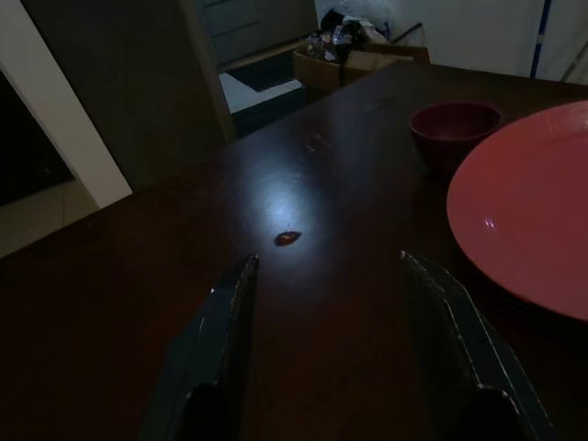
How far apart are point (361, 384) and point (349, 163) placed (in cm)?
31.7

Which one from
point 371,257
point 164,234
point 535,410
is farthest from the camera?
point 164,234

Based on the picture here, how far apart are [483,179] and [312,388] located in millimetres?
245

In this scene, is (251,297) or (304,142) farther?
(304,142)

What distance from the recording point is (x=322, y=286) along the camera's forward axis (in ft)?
1.14

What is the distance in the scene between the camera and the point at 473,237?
0.30 meters

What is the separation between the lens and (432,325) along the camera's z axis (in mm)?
86

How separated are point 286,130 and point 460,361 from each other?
0.60m

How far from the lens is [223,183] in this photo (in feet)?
1.76

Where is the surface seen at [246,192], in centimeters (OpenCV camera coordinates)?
(-6.8, -3.7, 50.4)

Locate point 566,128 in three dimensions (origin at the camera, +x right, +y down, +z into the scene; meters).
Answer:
(0.255, -0.087, 0.354)

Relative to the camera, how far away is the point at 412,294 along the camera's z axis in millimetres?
100

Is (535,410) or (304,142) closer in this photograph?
(535,410)

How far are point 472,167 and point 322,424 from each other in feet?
0.87

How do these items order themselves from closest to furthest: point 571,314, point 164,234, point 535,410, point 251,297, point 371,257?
point 535,410
point 251,297
point 571,314
point 371,257
point 164,234

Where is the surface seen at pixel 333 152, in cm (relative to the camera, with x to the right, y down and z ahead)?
(5.3, -9.7, 54.3)

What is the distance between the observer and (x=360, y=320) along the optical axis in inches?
12.10

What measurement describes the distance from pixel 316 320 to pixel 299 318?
15 mm

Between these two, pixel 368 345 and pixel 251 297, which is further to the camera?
pixel 368 345

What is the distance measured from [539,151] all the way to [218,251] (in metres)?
0.34

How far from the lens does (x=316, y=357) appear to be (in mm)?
287

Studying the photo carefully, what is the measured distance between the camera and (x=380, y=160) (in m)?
0.50

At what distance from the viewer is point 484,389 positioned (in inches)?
2.60
